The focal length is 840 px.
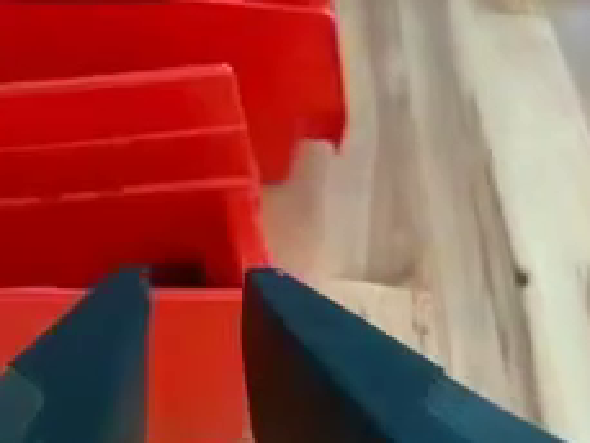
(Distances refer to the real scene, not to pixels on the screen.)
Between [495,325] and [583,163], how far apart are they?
122 millimetres

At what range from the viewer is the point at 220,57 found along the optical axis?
32.4 centimetres

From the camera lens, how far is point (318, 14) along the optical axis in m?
0.316

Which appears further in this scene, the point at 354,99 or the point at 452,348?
the point at 354,99

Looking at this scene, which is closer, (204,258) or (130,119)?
(130,119)

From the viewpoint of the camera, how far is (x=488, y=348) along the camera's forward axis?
357mm

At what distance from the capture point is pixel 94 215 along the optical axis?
11.84 inches

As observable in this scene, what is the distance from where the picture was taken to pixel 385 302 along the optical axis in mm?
364

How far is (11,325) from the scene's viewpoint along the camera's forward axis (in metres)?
0.218

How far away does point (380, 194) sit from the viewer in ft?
1.338

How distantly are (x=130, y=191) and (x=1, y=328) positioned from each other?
92mm

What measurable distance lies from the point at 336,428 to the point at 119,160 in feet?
0.750

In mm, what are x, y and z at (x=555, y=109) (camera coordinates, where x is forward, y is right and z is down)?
(474, 132, -60)

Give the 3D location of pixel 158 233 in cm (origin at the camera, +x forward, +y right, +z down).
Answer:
(31.2, -5.2, 0.4)

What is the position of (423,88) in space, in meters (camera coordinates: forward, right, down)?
(0.471, 0.066, -0.072)

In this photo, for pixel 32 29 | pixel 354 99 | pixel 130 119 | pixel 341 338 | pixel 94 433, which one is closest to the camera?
pixel 94 433

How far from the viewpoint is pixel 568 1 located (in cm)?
55.6

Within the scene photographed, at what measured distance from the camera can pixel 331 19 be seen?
0.317m

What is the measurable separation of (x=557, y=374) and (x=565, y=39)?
0.242 meters

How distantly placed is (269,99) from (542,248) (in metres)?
0.143

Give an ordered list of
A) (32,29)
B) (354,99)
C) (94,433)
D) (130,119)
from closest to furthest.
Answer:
(94,433) → (130,119) → (32,29) → (354,99)

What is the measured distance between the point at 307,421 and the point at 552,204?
36.6 centimetres
